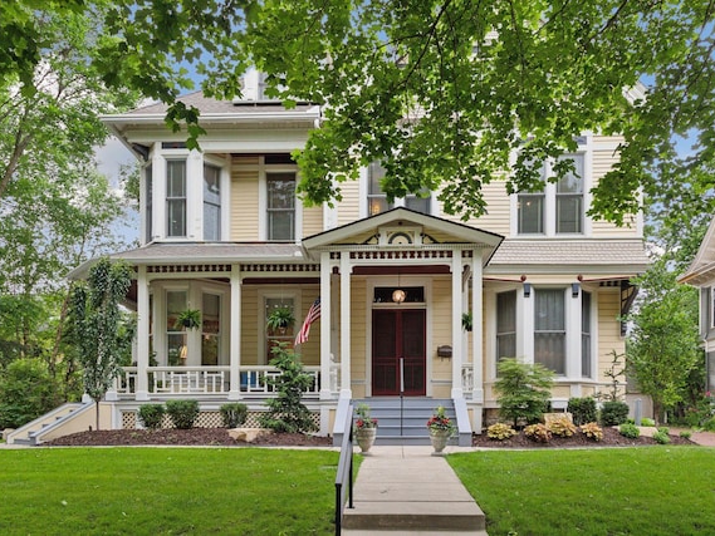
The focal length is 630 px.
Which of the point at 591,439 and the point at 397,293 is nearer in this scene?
the point at 591,439

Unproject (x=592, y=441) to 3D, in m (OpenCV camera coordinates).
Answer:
(4.40, 3.25, 11.69)

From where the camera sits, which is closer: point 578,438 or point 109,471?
point 109,471

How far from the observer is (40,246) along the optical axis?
958 inches

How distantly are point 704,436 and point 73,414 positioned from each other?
15.7 metres

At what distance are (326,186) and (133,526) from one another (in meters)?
4.87

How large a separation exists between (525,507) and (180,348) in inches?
425

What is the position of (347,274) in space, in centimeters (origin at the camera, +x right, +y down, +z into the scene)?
(-21, 13, 1315)

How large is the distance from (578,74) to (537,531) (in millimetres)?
6790

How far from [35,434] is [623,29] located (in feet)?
41.5

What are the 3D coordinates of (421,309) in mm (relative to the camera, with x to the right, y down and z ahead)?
(1578, 1019, 15421)

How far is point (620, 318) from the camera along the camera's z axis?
1518 centimetres

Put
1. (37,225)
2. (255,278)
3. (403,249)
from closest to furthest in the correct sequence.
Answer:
(403,249) → (255,278) → (37,225)

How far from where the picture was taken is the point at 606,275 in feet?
48.5

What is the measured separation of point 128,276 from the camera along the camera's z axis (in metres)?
13.7

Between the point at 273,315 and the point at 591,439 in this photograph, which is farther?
the point at 273,315

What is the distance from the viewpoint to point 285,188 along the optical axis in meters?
16.6

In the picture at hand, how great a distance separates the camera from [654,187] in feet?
28.3

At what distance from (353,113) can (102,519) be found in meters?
5.54

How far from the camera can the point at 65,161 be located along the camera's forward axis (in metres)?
20.0

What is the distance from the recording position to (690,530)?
616cm

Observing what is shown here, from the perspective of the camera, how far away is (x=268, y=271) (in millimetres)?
14866

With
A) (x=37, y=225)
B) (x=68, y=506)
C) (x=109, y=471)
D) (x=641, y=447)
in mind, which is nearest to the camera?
(x=68, y=506)
